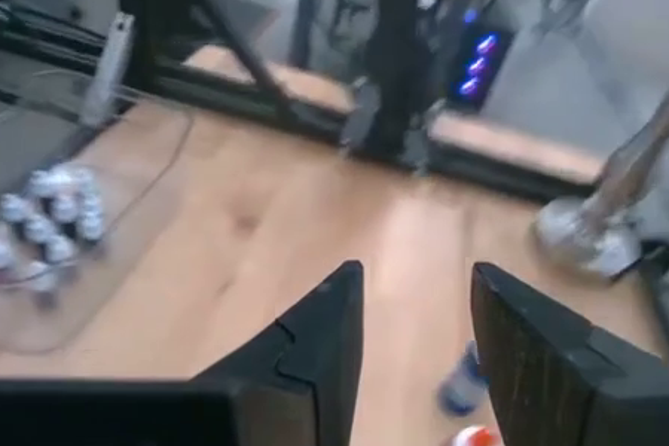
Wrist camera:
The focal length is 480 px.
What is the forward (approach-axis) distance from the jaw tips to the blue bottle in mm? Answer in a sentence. Only counting the approach direction, the blue bottle is forward of the fingertip plane by 233 mm.
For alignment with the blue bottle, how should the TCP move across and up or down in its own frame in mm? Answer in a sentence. The in-plane displacement between the gripper axis and the blue bottle amounts to 68 mm to the right and 232 mm down.
